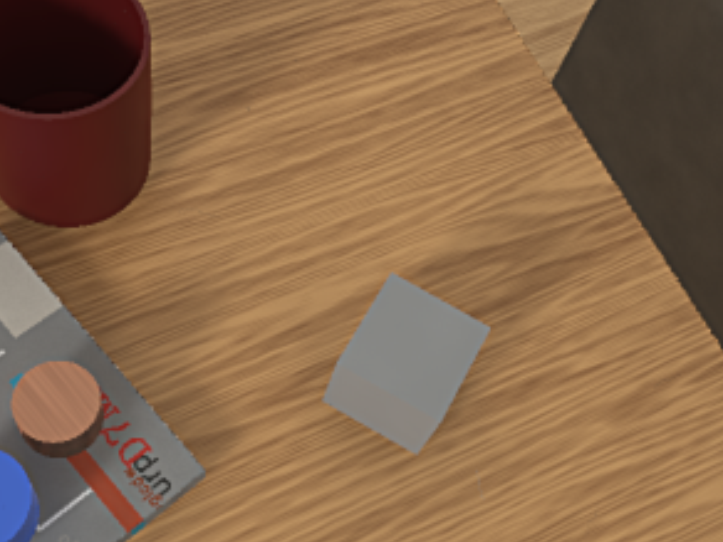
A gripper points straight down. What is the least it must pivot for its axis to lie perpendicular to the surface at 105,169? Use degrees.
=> 89
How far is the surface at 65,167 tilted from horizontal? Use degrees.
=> 89
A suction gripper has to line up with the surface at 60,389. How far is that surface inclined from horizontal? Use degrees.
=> 0
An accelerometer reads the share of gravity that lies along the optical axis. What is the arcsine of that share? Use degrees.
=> 63
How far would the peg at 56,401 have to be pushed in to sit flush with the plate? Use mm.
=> 20
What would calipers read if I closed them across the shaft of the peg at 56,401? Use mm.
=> 30
